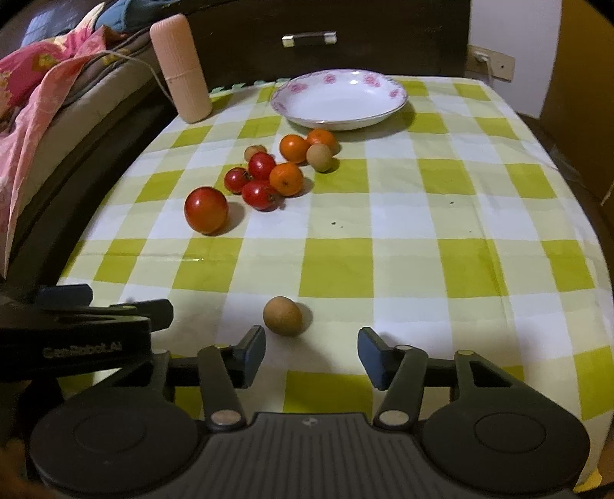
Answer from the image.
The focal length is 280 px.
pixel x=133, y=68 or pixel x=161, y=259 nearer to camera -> pixel x=161, y=259
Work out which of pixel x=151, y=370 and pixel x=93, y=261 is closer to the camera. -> pixel x=151, y=370
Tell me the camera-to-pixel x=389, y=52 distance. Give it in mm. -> 368
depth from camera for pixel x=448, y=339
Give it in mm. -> 175
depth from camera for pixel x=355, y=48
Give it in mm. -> 376
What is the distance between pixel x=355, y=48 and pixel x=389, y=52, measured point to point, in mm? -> 58
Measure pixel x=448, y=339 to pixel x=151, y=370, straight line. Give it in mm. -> 177
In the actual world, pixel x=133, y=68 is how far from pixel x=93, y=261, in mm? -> 342
